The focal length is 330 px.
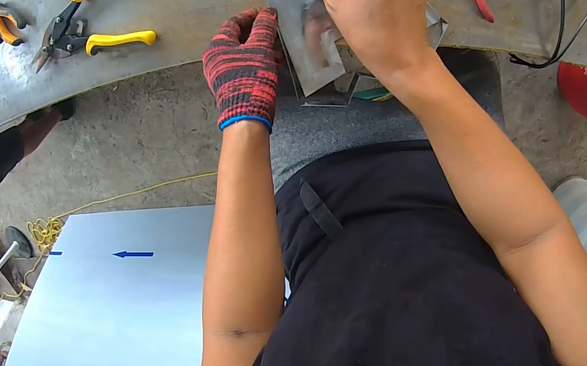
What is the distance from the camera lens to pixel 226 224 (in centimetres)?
32.0

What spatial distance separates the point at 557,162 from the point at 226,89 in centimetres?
160.8

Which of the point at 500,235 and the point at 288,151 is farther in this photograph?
the point at 288,151

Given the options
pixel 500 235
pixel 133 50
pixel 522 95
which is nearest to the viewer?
pixel 500 235

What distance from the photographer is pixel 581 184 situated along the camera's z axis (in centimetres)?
121.9

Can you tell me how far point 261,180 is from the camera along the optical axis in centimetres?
32.3

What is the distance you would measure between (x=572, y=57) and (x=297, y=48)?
1.330ft

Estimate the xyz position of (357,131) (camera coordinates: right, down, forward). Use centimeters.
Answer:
(9.4, -7.8, 48.1)

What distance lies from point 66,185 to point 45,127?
503 millimetres

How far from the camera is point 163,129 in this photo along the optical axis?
4.143 feet

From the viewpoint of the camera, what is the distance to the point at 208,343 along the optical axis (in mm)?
306

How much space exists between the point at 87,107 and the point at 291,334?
1.415 metres

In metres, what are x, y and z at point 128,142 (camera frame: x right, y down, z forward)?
(-0.722, -0.190, 1.303)

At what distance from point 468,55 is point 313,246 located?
407mm

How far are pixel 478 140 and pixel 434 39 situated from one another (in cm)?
17.4

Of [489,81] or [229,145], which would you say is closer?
[229,145]

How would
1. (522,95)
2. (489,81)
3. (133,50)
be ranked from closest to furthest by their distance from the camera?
(133,50), (489,81), (522,95)

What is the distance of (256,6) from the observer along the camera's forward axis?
1.143ft

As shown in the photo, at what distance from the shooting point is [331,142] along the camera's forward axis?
48.1 cm

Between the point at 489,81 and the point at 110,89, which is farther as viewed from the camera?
the point at 110,89

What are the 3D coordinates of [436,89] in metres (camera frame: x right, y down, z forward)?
(0.115, -0.078, 0.242)

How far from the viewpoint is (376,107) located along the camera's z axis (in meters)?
0.487

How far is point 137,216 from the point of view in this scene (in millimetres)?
1403
